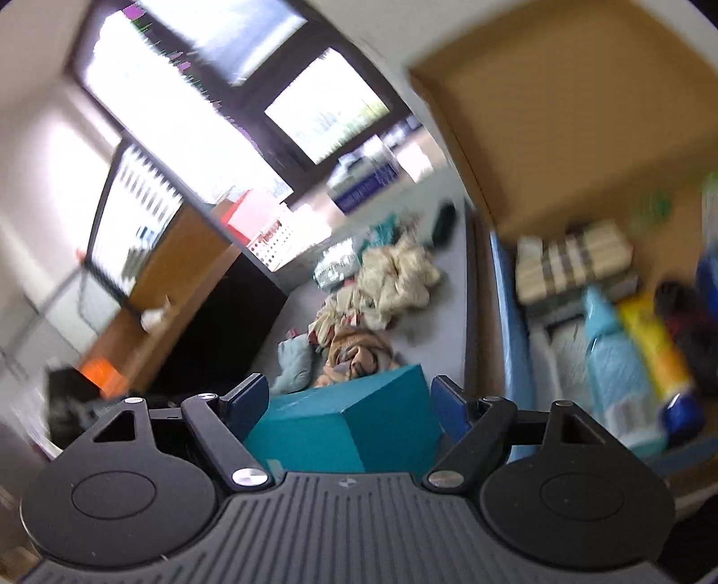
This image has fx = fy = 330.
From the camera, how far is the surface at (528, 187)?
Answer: around 27.4 cm
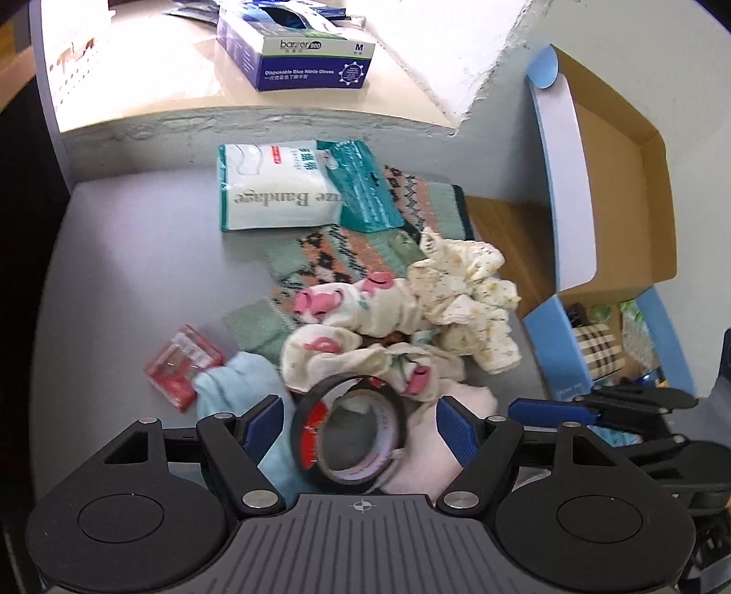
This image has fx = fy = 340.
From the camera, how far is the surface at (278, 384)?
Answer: around 18.6 cm
